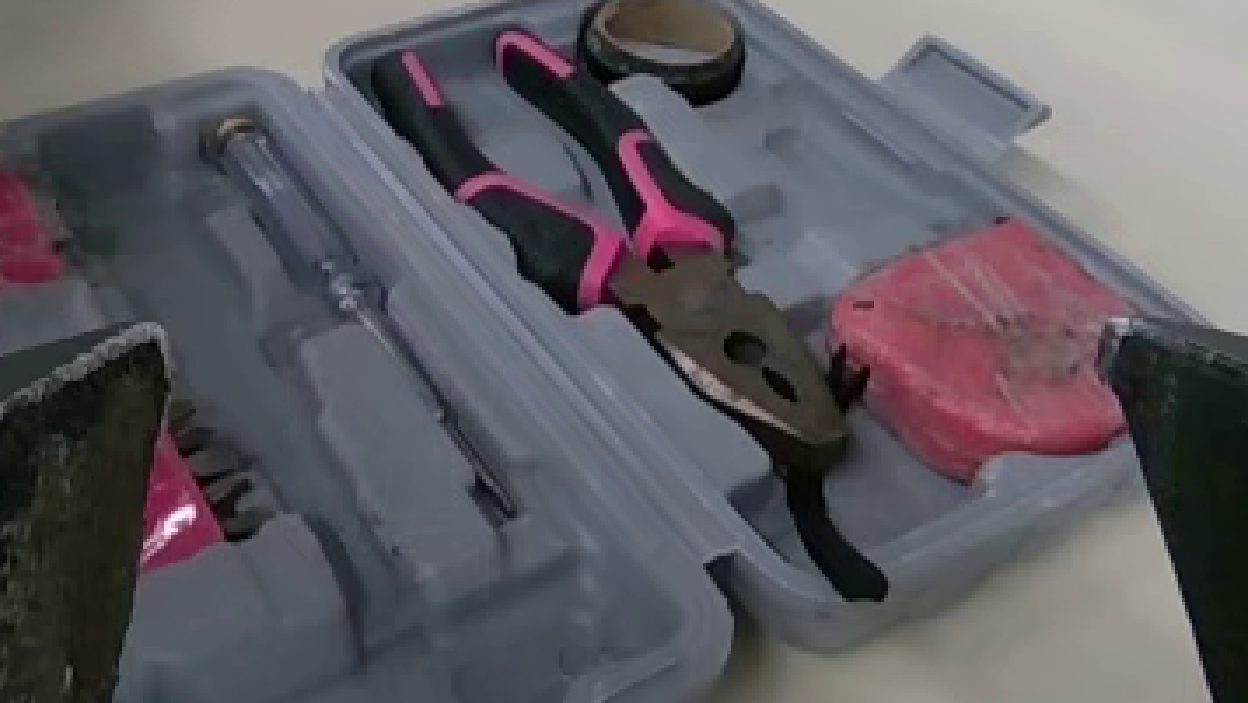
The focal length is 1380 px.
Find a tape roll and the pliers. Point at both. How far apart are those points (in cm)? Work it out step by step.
Tape roll: at (683, 40), depth ≈ 35.6 cm
Pliers: at (728, 337), depth ≈ 26.9 cm
Offset in the image plane ≈ 7.3 cm
Depth offset = 35.6 - 26.9 = 8.7 cm
Total distance = √(offset in the image plane² + depth offset²) = √(7.3² + 8.7²) = 11.4 cm
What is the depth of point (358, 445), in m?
0.248
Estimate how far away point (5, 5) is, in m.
0.393
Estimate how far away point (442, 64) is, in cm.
34.9
